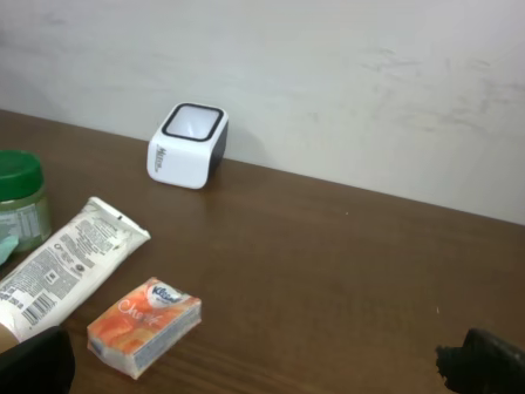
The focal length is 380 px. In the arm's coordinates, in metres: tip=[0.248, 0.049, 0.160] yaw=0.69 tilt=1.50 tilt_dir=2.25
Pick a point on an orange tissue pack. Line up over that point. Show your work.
Orange tissue pack: pixel (143, 324)
Going straight down, the gripper lands: below the image
Gap right in the image ≈ -0.072 m
Gap up in the image ≈ 0.141 m
Image right, in the arm's axes = (cos(yaw), sin(yaw)) = (cos(0.69), sin(0.69)) = (0.771, 0.637)
Image up, in the arm's axes = (-sin(yaw), cos(yaw)) = (-0.637, 0.771)
Move = gap right * image right + gap up * image up = -0.072 * (0.771, 0.637) + 0.141 * (-0.637, 0.771) = (-0.145, 0.063) m
Target = tip + move = (0.248, 0.049) + (-0.145, 0.063) = (0.103, 0.112) m
Distance to move = sqrt((-0.145)^2 + 0.063^2) = 0.158 m
Lined up already (within 0.02 m)? 0.158 >= 0.02, so no
